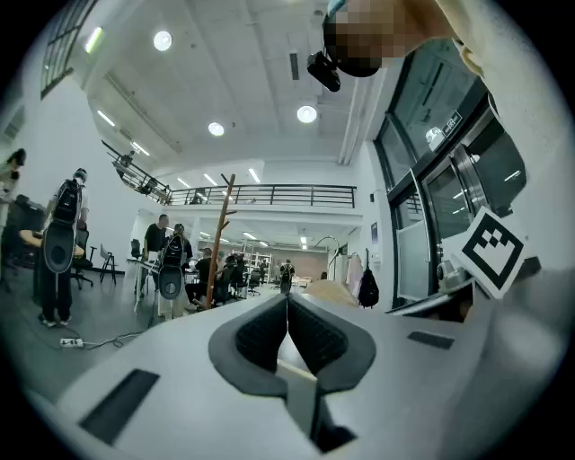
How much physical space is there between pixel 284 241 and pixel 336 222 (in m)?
2.54

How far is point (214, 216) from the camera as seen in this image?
4.46m

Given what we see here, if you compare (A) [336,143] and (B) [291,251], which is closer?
(A) [336,143]

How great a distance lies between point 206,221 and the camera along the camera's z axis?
487.1 cm

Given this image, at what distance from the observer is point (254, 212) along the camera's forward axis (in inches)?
172.62

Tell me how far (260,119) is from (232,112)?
101.7 centimetres

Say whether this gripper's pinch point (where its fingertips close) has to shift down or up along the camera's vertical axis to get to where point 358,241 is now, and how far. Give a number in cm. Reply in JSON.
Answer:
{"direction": "down", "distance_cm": 34.1}

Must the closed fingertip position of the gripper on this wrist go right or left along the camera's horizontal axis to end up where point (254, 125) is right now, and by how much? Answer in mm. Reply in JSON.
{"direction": "left", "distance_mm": 1205}

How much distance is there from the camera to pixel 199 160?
5069 millimetres

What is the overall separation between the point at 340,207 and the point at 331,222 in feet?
1.90

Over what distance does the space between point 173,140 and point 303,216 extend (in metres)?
6.41

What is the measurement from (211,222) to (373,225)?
5456 mm

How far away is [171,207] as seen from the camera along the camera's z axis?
4665 millimetres

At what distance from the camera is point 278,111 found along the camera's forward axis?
3657mm

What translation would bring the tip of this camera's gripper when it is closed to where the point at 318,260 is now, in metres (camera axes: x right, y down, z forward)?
(1.378, 1.383, 5.801)

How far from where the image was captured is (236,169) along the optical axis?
5364 millimetres

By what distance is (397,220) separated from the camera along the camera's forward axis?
267.2 cm

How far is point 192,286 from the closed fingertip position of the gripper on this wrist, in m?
3.22

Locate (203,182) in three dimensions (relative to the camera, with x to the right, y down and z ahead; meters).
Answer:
(-3.989, -2.201, 5.660)

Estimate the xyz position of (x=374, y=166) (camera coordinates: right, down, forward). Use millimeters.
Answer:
(2374, -1717, 3161)

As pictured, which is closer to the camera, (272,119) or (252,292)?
(272,119)

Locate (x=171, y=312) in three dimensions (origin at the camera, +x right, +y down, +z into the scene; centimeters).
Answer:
(-210.1, 150.5, 176.6)

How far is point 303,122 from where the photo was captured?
13.030ft

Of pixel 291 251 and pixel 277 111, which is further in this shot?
pixel 291 251

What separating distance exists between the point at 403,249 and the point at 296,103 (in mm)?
4985
